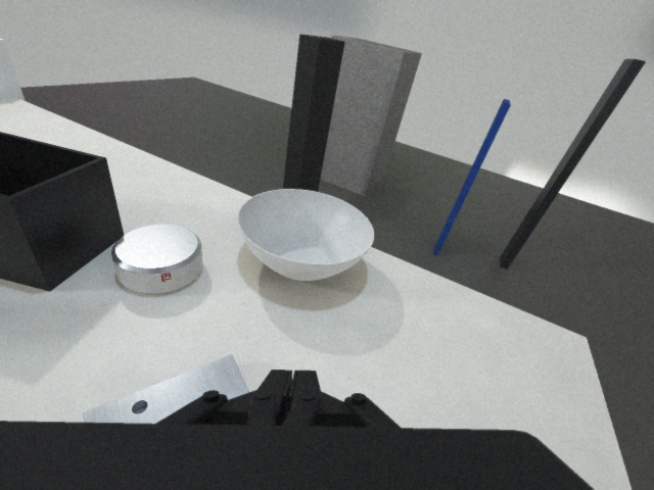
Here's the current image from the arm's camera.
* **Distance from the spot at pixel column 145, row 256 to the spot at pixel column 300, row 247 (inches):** 7.3
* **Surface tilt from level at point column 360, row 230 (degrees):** 64
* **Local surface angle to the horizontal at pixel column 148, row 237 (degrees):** 0
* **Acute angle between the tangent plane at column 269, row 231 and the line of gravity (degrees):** 42
